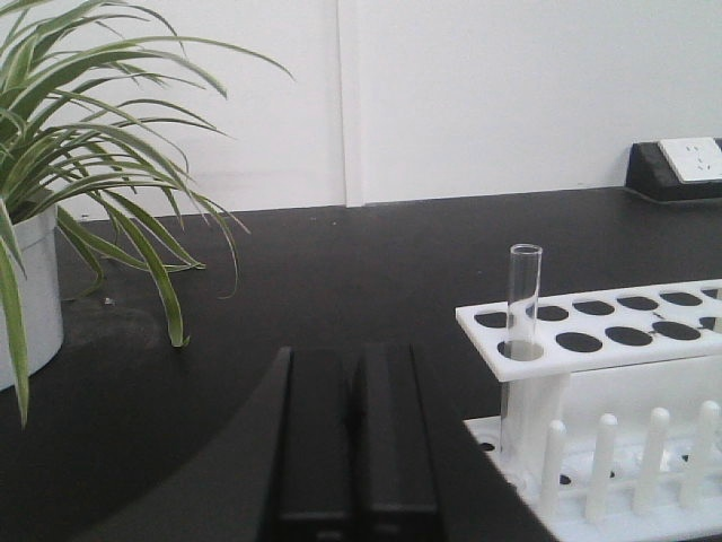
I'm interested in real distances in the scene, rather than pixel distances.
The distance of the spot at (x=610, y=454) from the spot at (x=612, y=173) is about 711 millimeters.
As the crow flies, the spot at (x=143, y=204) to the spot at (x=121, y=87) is 167 millimeters.
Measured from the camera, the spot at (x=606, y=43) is 815 millimeters away.
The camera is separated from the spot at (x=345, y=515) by 74 millimeters.
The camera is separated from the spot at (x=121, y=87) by 760 millimeters.
